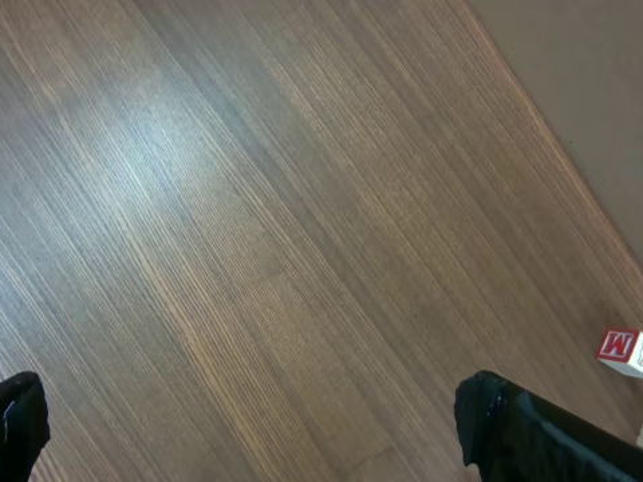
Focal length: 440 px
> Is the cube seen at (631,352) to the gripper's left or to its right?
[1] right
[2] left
1
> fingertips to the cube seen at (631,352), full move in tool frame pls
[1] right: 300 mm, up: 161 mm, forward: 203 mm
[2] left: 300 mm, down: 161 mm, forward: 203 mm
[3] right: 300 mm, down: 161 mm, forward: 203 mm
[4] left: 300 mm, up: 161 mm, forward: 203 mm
3
